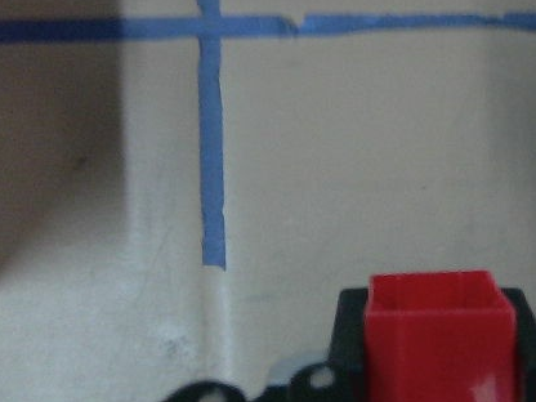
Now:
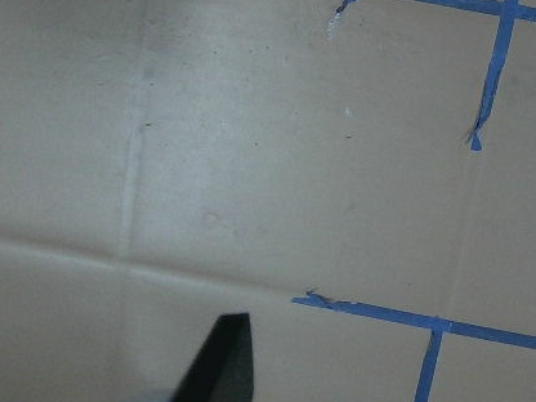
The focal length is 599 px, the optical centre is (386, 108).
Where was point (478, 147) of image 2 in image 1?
out of view
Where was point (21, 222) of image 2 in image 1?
out of view
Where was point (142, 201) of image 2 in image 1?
out of view
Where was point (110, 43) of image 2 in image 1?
out of view
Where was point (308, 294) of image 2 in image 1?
out of view
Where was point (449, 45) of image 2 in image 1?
out of view
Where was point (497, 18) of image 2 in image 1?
out of view
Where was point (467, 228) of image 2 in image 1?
out of view
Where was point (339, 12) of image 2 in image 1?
out of view
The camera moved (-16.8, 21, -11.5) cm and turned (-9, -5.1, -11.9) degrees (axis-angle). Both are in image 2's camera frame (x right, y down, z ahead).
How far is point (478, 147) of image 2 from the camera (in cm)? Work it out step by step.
Match in image 1: out of view, so can't triangulate
Estimated depth: about 43.4 cm
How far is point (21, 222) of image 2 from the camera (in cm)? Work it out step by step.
Match in image 1: out of view, so can't triangulate
Estimated depth: about 45.8 cm
